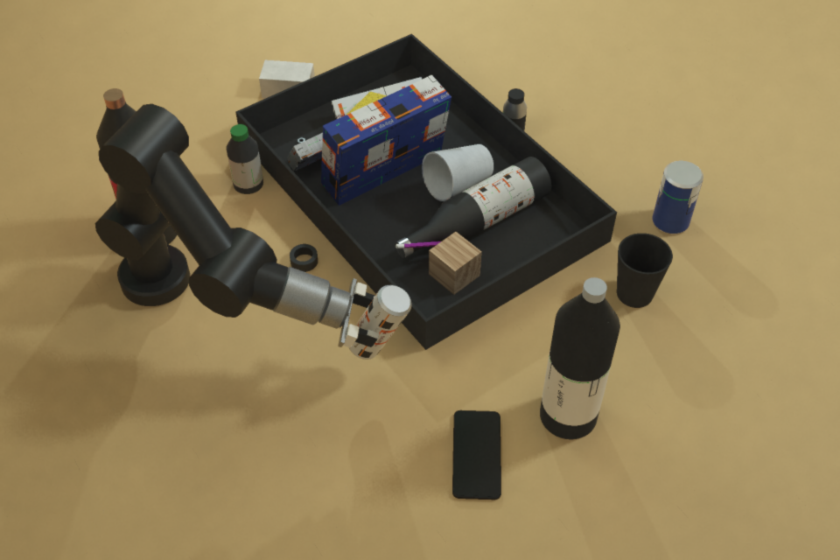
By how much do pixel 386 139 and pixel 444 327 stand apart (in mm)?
359

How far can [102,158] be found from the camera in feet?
4.77

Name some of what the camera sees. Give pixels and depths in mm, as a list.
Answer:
- box (383, 139): 1775 mm
- cup (643, 260): 1713 mm

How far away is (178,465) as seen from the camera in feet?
5.00

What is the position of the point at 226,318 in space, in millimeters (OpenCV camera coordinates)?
(-319, 64, 1696)

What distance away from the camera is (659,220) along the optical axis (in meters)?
1.80

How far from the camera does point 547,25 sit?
7.201 ft

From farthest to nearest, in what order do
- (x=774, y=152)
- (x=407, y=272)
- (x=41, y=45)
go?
1. (x=41, y=45)
2. (x=774, y=152)
3. (x=407, y=272)

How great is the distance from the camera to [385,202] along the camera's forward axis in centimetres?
186.0

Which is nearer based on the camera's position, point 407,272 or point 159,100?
point 407,272

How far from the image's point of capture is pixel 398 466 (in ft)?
5.00

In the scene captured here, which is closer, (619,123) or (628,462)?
(628,462)

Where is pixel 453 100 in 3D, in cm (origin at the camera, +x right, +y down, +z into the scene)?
(6.6, -35.4, 202.9)

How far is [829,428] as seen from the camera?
5.135ft

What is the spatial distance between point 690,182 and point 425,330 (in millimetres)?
518

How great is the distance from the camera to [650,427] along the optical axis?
1566 mm

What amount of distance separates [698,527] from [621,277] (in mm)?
416

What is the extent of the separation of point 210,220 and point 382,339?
0.30 meters
